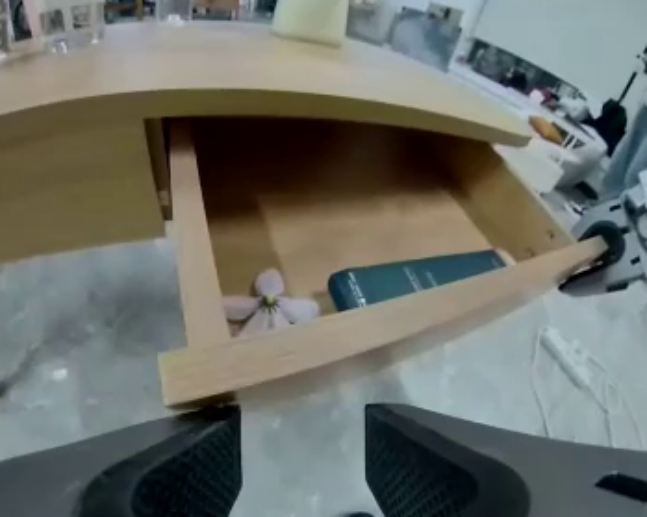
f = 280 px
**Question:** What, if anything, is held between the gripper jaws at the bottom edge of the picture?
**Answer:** There is nothing held between the gripper jaws at the bottom edge.

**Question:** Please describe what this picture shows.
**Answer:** The picture shows an open wooden drawer containing a pale flower and a dark teal object with small light lettering, with gripper jaws visible at the bottom and a cluttered room in the background.

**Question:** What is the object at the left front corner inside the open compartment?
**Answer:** It is a pale pinkish flower with a yellowish-green centre.

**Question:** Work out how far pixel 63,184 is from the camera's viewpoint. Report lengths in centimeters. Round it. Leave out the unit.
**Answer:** 13

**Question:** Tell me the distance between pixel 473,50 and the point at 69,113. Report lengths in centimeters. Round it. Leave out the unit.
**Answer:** 388

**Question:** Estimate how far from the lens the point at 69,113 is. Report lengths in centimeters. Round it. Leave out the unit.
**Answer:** 10

